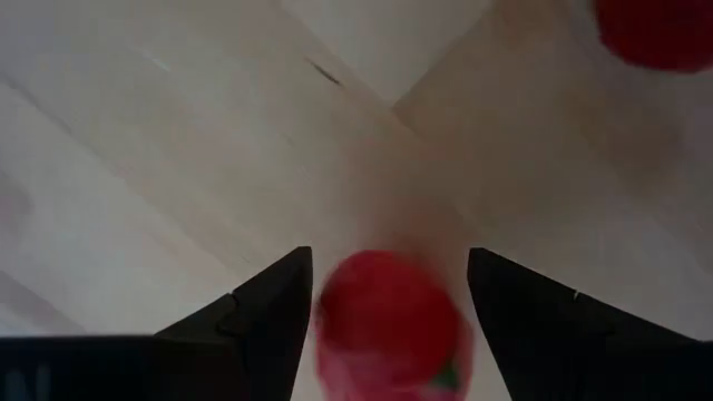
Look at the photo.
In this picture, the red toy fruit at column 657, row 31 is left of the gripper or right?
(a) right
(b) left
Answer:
a
